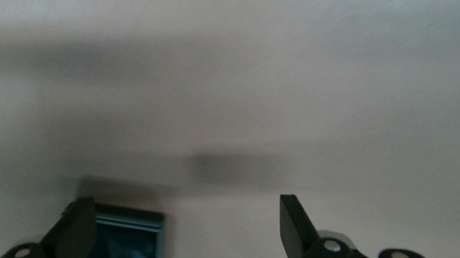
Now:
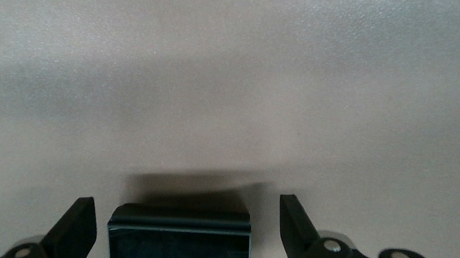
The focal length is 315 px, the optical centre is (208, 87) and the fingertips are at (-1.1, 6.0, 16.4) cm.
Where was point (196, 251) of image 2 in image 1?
[122, 239]
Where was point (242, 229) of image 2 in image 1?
[154, 227]
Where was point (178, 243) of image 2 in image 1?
[110, 232]
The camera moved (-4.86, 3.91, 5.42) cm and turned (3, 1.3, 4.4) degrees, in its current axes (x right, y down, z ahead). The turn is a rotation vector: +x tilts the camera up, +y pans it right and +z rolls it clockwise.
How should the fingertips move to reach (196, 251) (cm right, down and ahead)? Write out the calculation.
In image 1: (122, 239)
Lens distortion: small
With the camera's turn undone = (122, 239) rotated by (-3, -1.3, -4.4) degrees = (125, 268)
Parallax in x = 125 - 196 = -71 px
Pixels from centre = 125 - 208 = -83 px
Depth = (focal length * move right - pixels from centre * move ahead) / parallax = (315 * (-4.86) - (-83) * 5.42) / (-71) = (-1530.9 - (-449.86)) / (-71) = -1081.04 / (-71) = 15.2 cm
Right of the camera = (x - centre x) * depth / focal length = (196 - 208) * 15.2 / 315 = -0.6 cm
Down from the camera = (y - centre y) * depth / focal length = (251 - 87) * 15.2 / 315 = 7.9 cm
From the fingertips = (right, down, depth) - fingertips = (-0.6, 7.9, 15.2) - (-1.1, 6.0, 16.4) = (0.5, 1.9, -1.2) cm
Would closing now pinch that exact spot? no
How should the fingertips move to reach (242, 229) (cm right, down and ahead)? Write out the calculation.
In image 1: (154, 227)
Lens distortion: small
With the camera's turn undone = (154, 227) rotated by (-3, -1.3, -4.4) degrees = (157, 252)
Parallax in x = 157 - 242 = -85 px
Pixels from centre = 157 - 208 = -51 px
Depth = (focal length * move right - pixels from centre * move ahead) / parallax = (315 * (-4.86) - (-51) * 5.42) / (-85) = (-1530.9 - (-276.42)) / (-85) = -1254.48 / (-85) = 14.8 cm
Right of the camera = (x - centre x) * depth / focal length = (242 - 208) * 14.8 / 315 = 1.6 cm
Down from the camera = (y - centre y) * depth / focal length = (229 - 87) * 14.8 / 315 = 6.7 cm
From the fingertips = (right, down, depth) - fingertips = (1.6, 6.7, 14.8) - (-1.1, 6.0, 16.4) = (2.7, 0.7, -1.6) cm
Would closing now pinch that exact spot? maybe
